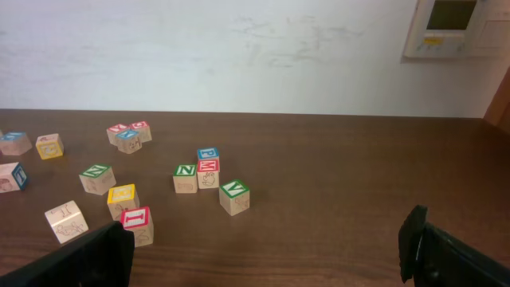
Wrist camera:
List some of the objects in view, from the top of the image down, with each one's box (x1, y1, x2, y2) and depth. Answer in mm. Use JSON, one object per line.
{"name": "white wall control panel", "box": [404, 0, 510, 58], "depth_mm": 543}
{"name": "wooden letter block", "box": [130, 121, 152, 143], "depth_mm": 483}
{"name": "wooden letter block", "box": [107, 124, 128, 145], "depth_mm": 467}
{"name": "wooden letter block", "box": [116, 130, 142, 154], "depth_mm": 452}
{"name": "wooden letter block", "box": [0, 132, 32, 155], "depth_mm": 436}
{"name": "wooden letter block", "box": [36, 134, 64, 159], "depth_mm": 434}
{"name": "wooden letter block", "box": [198, 147, 219, 160], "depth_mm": 408}
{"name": "wooden letter block", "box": [198, 159, 220, 189], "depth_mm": 370}
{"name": "wooden letter block", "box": [80, 164, 116, 195], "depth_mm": 354}
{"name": "wooden letter block", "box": [173, 164, 198, 193], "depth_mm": 361}
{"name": "wooden letter block", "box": [219, 179, 249, 216], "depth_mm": 323}
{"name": "wooden letter block", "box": [107, 184, 139, 221], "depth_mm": 312}
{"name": "wooden letter block", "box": [45, 201, 88, 244], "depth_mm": 286}

